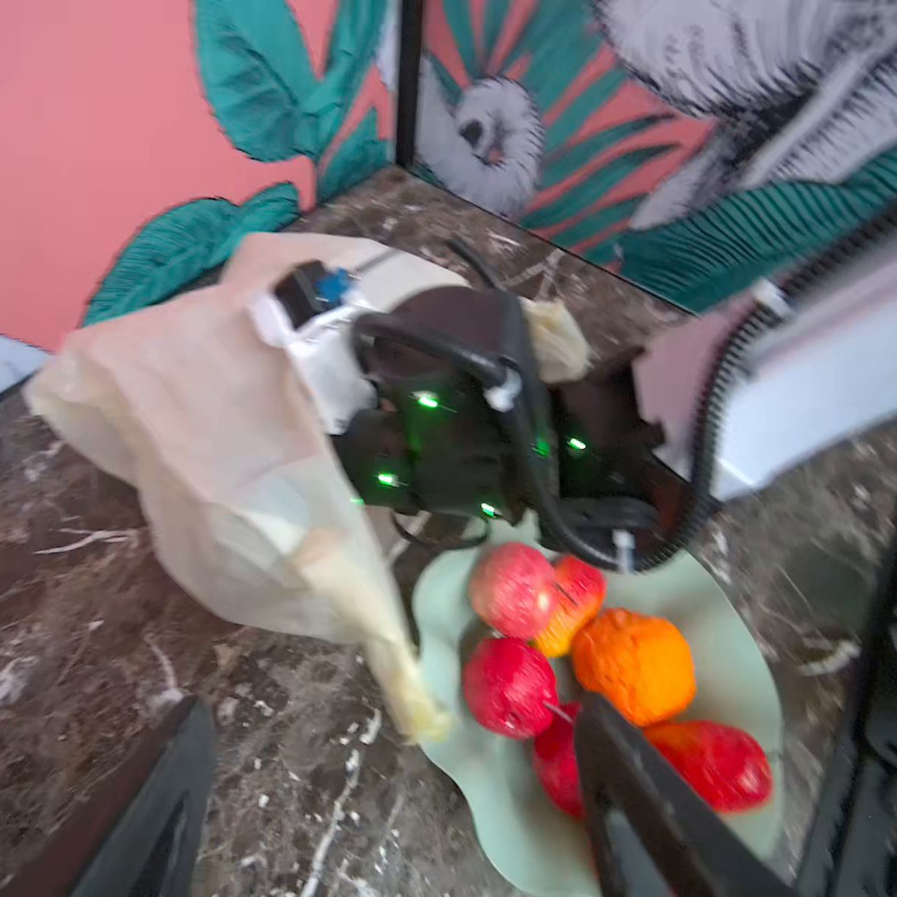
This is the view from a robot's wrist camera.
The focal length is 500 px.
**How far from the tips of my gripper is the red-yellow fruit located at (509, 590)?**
244 millimeters.

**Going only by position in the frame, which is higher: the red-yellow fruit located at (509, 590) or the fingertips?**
The red-yellow fruit located at (509, 590).

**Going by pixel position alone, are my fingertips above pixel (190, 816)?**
Yes.

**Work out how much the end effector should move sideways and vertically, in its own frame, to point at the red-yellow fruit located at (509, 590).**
Right by 77 millimeters; down by 140 millimeters.

